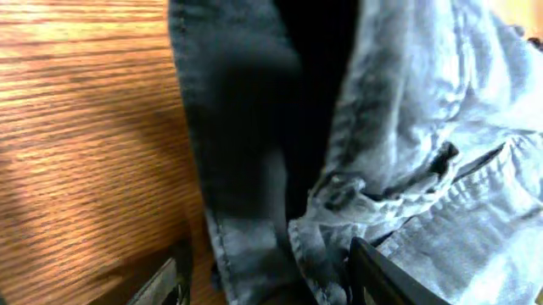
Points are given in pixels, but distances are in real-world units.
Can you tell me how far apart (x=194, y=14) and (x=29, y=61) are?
4.7 cm

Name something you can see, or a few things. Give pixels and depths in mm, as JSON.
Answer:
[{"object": "hemmed cloth", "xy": [254, 169], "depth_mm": 105}]

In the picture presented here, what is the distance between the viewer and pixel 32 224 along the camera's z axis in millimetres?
72

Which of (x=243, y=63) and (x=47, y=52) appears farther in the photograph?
(x=243, y=63)

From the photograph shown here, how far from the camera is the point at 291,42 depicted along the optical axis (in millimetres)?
103

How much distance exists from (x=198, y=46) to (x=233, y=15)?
1.6 cm

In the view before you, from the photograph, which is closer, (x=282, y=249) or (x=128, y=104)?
(x=128, y=104)

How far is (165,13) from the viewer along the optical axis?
86 mm

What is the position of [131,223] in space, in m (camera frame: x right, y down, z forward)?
(-0.045, 0.022, 0.087)

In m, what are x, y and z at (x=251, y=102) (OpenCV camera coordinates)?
(-0.008, -0.019, 0.101)

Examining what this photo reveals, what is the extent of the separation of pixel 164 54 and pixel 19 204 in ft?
0.19

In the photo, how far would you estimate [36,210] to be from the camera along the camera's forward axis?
0.07m

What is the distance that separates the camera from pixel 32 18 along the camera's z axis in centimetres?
6.7

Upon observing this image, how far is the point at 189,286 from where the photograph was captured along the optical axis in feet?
0.31

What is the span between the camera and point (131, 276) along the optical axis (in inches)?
3.48

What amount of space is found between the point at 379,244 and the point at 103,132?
133 millimetres

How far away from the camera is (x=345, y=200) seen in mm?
102

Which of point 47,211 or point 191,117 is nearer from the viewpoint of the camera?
point 47,211
